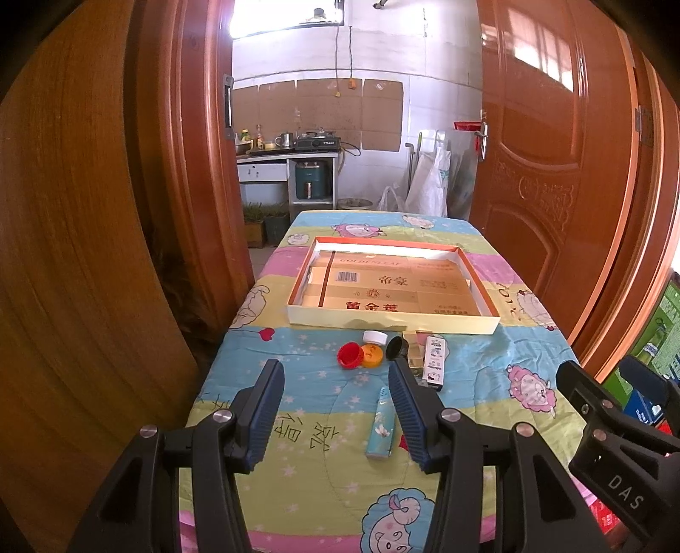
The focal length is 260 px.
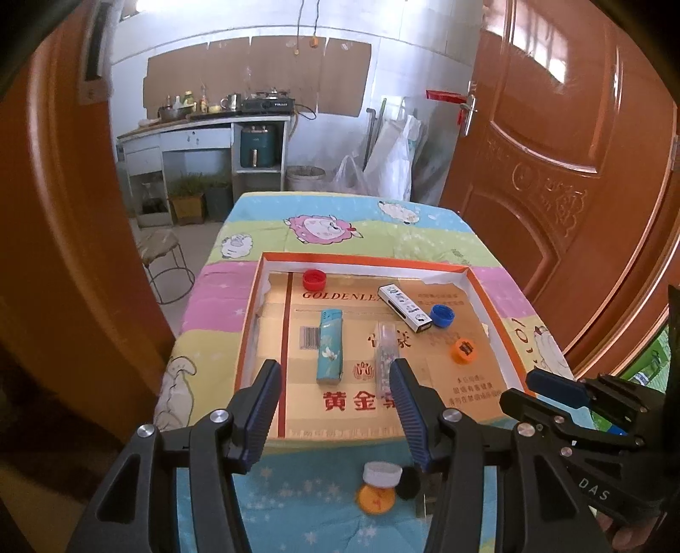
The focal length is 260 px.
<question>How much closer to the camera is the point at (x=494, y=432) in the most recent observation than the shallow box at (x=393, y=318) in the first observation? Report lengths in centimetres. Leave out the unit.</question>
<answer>26.7</answer>
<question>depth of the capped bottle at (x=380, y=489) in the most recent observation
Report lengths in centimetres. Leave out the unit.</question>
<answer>16.3</answer>
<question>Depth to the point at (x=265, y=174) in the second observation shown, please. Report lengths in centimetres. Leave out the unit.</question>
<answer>154.9</answer>
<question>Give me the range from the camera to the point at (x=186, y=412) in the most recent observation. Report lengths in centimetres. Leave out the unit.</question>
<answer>18.9</answer>
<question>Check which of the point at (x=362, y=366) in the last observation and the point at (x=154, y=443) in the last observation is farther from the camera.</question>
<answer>point at (x=362, y=366) in the last observation</answer>
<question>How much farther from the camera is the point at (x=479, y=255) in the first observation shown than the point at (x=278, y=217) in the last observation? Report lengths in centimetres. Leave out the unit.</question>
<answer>8.9</answer>
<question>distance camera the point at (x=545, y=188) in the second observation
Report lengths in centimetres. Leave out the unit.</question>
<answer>51.2</answer>
